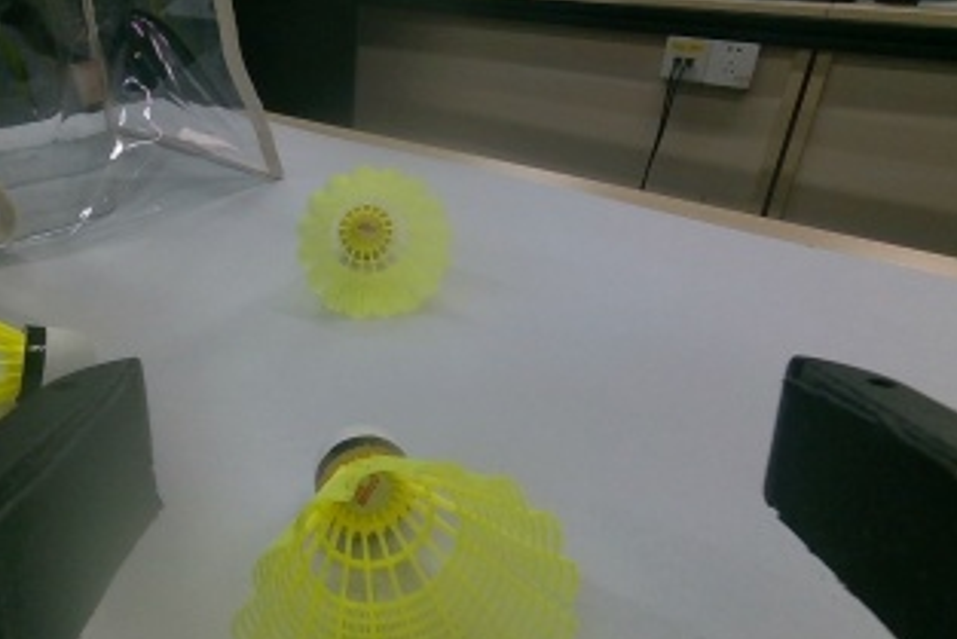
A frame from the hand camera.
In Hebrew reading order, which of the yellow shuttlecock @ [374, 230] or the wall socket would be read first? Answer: the wall socket
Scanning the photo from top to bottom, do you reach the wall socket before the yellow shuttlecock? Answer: yes
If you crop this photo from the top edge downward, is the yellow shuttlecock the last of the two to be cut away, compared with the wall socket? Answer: yes
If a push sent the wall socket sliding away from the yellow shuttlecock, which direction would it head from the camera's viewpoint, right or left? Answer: right
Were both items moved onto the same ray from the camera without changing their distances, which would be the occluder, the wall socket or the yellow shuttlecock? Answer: the yellow shuttlecock
